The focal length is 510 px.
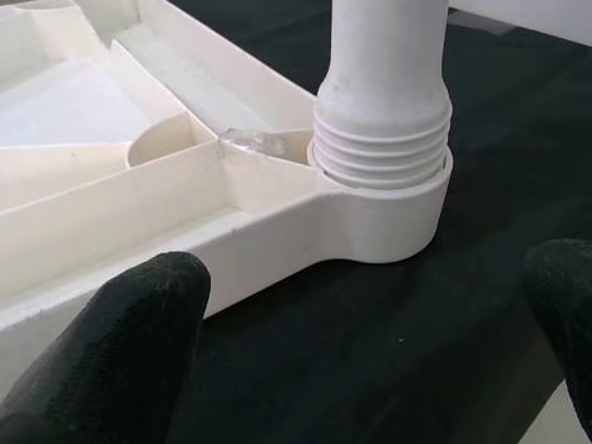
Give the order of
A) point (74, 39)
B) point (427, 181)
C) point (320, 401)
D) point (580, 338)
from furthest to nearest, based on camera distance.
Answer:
point (74, 39) > point (427, 181) > point (320, 401) > point (580, 338)

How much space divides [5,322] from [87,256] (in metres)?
0.047

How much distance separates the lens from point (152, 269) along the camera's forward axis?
8.9cm

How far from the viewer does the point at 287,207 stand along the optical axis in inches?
6.87

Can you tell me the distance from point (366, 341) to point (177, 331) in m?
0.103

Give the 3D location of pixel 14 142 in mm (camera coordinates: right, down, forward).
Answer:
(-142, -40, 270)

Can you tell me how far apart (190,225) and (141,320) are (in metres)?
0.129

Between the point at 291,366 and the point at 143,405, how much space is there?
10.2cm

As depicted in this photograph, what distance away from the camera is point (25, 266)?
18.1cm

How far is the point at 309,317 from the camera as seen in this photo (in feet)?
0.606

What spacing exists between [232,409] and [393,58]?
120 mm

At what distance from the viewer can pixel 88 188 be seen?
183 millimetres

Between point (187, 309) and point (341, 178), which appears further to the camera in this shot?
point (341, 178)

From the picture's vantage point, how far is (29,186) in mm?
216

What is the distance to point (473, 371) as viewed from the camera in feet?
0.567

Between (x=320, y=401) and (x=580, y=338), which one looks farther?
(x=320, y=401)

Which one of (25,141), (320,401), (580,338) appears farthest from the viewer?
(25,141)

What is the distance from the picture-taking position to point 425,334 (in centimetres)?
17.9

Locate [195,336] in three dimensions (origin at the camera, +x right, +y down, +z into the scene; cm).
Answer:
(-1.8, 2.0, 9.4)

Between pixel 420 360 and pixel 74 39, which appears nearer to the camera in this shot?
pixel 420 360

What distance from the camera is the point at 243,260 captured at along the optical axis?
0.581 ft

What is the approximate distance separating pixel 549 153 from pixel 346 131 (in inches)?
5.87

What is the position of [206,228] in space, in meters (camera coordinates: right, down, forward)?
(-0.035, 0.003, 0.207)
